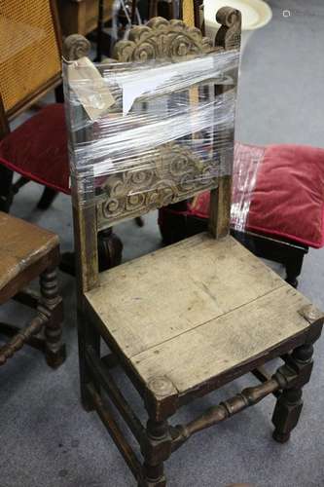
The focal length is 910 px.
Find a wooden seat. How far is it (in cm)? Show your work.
Pixel: (197, 310)
Opposite edges: (95, 312), (313, 310)
Size in the image = sqrt((313 - 95)^2 + (312 - 310)^2) = 218 px
Real size: about 50.0 cm
Depth = focal length * real size / size in the image = 910 * 50.0 / 218 = 208.7 cm
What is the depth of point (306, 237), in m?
2.409
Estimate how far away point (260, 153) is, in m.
2.659
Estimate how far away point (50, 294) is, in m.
2.332
